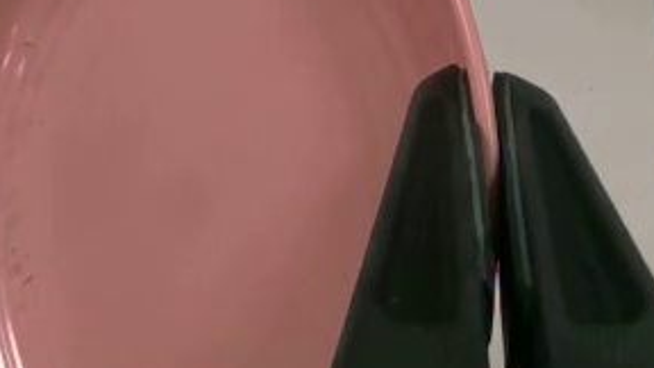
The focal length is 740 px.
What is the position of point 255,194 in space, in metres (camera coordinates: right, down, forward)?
(-0.015, 0.002, 0.174)

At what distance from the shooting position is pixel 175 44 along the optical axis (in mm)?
187

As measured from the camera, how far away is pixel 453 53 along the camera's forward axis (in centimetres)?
12.6

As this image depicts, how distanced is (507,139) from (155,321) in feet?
0.38

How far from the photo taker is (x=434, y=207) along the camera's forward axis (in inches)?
3.76

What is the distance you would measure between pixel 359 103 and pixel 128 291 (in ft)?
0.27

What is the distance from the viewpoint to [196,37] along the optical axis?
184 mm

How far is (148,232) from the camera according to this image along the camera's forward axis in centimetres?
19.5

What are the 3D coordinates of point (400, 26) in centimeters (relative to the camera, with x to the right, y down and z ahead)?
(1.5, -3.1, 14.4)

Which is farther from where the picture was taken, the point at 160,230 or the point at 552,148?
the point at 160,230

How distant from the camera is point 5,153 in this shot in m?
0.22

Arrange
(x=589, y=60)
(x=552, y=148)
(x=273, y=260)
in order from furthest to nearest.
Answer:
1. (x=589, y=60)
2. (x=273, y=260)
3. (x=552, y=148)

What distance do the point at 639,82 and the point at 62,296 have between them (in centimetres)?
48.0

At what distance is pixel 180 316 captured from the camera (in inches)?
7.40

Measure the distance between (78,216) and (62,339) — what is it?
3.2cm

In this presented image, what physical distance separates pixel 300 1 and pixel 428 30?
39 mm

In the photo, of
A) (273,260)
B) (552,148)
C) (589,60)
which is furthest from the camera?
(589,60)

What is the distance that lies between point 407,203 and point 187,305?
4.08 inches

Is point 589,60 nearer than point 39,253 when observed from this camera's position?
No

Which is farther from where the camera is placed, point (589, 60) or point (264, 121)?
point (589, 60)

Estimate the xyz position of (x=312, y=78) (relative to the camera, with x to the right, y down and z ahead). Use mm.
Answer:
(-3, -23, 164)

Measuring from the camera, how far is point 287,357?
6.52 inches

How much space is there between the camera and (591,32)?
0.59 metres
